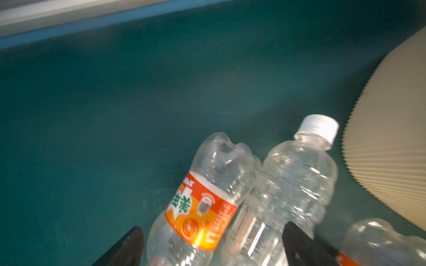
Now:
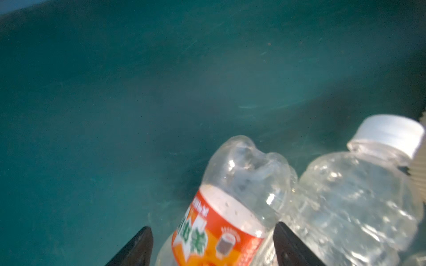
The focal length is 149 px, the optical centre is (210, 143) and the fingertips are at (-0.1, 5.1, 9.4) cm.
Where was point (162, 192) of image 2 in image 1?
[155, 181]
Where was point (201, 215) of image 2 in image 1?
[188, 186]
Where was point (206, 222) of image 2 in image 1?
[191, 190]
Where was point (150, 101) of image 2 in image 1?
[148, 109]
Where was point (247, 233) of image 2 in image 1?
[221, 198]
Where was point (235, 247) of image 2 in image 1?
[211, 207]
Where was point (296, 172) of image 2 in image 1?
[260, 160]
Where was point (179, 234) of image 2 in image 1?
[171, 203]
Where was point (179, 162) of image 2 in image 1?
[170, 156]
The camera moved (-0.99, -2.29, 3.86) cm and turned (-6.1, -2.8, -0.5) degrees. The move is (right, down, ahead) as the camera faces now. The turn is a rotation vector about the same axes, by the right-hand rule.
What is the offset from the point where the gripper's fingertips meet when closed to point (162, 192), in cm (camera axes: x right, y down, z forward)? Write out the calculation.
Same point in image 1: (155, 181)
Lens distortion: small
Corrected for the turn = (155, 181) rotated by (6.1, 2.8, 0.5) degrees = (164, 164)
Disparity in y = 164 − 192 = -28 px
Pixels from centre = 164 − 143 = 21 px
Depth = (focal length × move down − pixels from centre × move ahead) ÷ disparity = (149 × (-2.29) − 21 × 3.86) ÷ (-28) = (-341.21 − 81.06) ÷ (-28) = -422.27 ÷ (-28) = 15.1 cm
Right of the camera ≈ -4.8 cm
Down from the camera ≈ 4.5 cm
From the fingertips = (right, down, depth) − fingertips = (-4.8, 4.5, 15.1) − (-0.1, 5.1, 9.4) = (-4.7, -0.6, 5.7) cm
Would the fingertips close on that exact spot? no
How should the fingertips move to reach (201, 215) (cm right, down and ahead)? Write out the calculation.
Same point in image 1: (188, 186)
Lens distortion: small
Corrected for the turn = (188, 186) rotated by (6.1, 2.8, 0.5) degrees = (196, 169)
Disparity in y = 169 − 215 = -46 px
Pixels from centre = 169 − 143 = 26 px
Depth = (focal length × move down − pixels from centre × move ahead) ÷ disparity = (149 × (-2.29) − 26 × 3.86) ÷ (-46) = (-341.21 − 100.36) ÷ (-46) = -441.57 ÷ (-46) = 9.6 cm
Right of the camera ≈ -0.6 cm
Down from the camera ≈ 4.3 cm
From the fingertips = (right, down, depth) − fingertips = (-0.6, 4.3, 9.6) − (-0.1, 5.1, 9.4) = (-0.5, -0.8, 0.2) cm
Would the fingertips close on that exact spot? maybe
